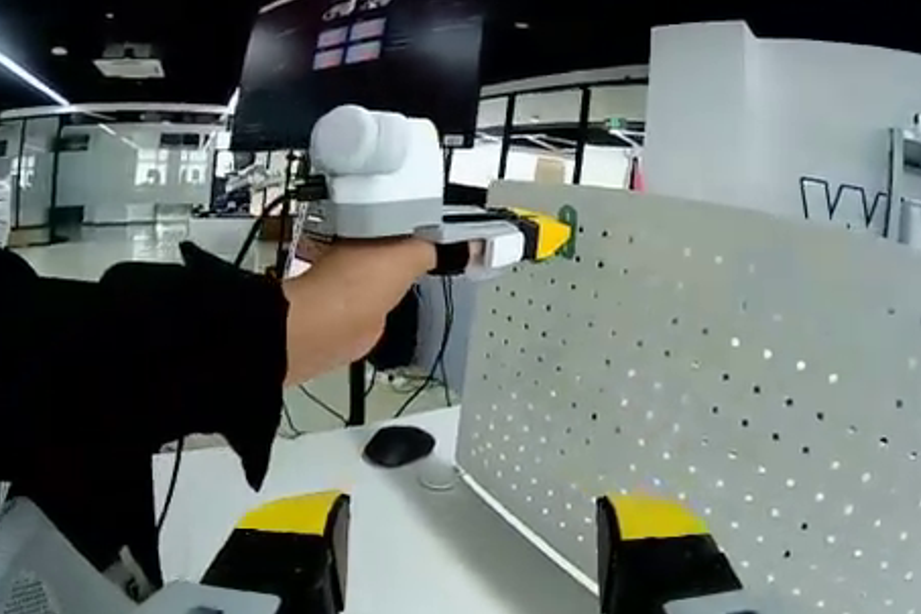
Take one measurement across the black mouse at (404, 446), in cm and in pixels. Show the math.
Physical size ≈ 9.3 cm
Edges: (366, 446), (434, 446)
Size in pixels = 434 - 366 = 68 px
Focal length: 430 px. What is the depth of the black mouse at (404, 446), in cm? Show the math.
Depth = focal length * physical size / size in pixels = 430 * 9.3 / 68 = 58.8 cm
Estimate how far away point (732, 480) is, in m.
0.24
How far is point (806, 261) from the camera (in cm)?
20.5
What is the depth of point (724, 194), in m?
2.28
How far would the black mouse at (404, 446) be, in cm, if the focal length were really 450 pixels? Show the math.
Depth = focal length * physical size / size in pixels = 450 * 9.3 / 68 = 61.5 cm
